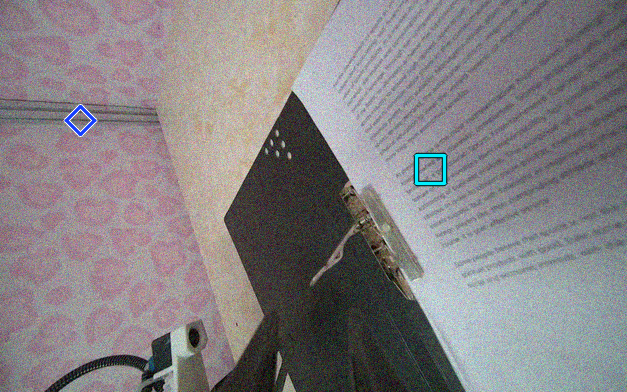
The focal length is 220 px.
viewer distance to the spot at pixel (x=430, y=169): 138 mm
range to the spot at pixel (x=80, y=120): 535 mm
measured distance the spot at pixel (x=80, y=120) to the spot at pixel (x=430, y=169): 770 mm
